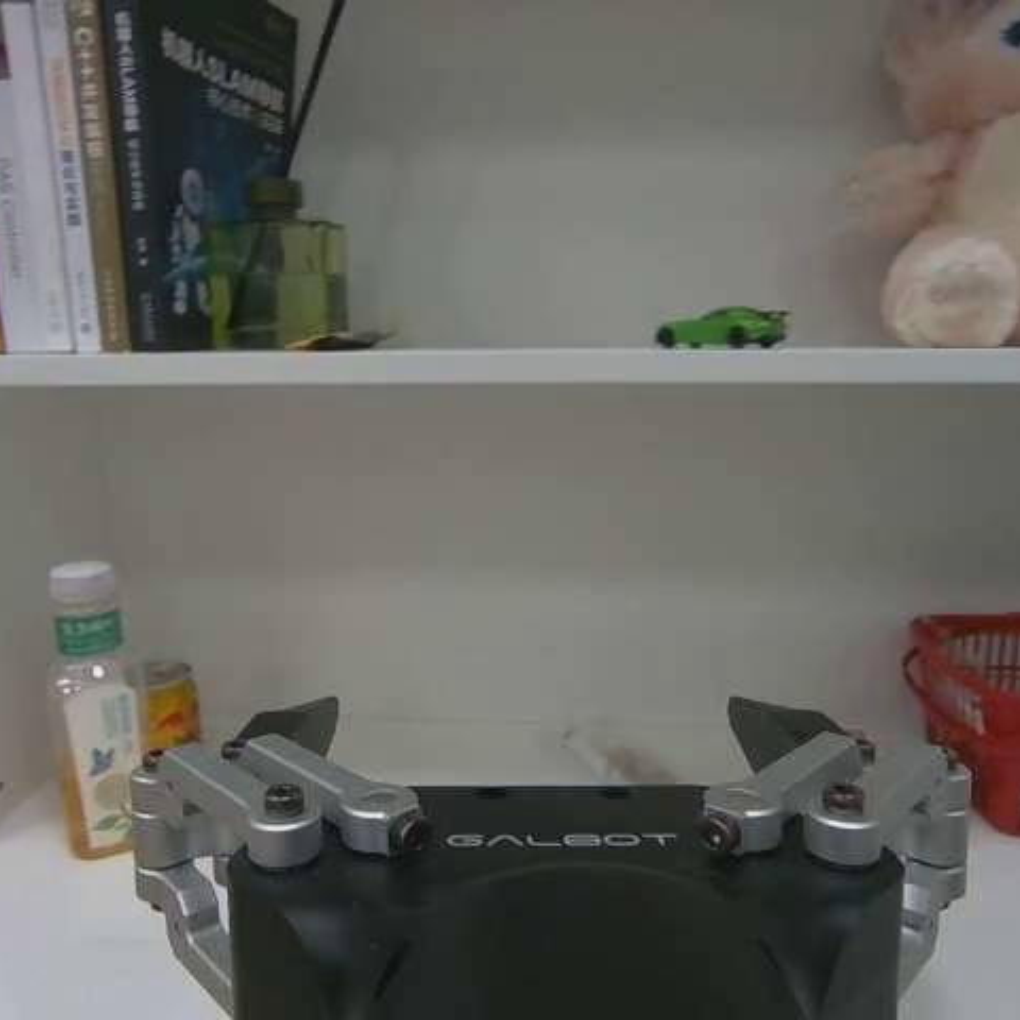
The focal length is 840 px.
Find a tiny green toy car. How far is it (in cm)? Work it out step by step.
Pixel: (732, 328)
Endpoints: (661, 327), (787, 327)
Apparent size = 787 - 661 = 126 px
True size ≈ 7.5 cm
Distance = focal length * true size / apparent size = 840 * 7.5 / 126 = 50.0 cm
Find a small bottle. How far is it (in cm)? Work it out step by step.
Pixel: (98, 744)
Endpoints: (81, 564), (110, 854)
Apparent size = sqrt((110 - 81)^2 + (854 - 564)^2) = 291 px
True size ≈ 20.4 cm
Distance = focal length * true size / apparent size = 840 * 20.4 / 291 = 58.9 cm
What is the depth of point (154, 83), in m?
0.515
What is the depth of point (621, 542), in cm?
73.5
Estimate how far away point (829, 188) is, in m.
0.657
